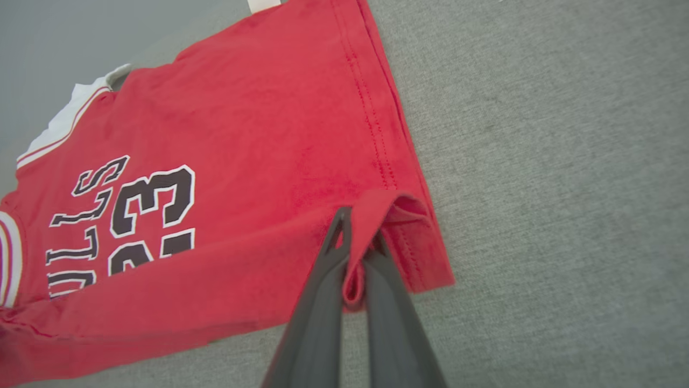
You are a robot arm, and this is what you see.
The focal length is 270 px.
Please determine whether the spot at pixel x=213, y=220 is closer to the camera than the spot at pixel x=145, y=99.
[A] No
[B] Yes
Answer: [B]
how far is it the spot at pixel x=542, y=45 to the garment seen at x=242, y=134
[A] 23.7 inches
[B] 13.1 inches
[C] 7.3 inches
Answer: [C]
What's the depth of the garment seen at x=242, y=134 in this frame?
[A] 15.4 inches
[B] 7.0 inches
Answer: [B]
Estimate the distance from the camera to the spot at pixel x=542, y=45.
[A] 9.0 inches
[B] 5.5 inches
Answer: [B]
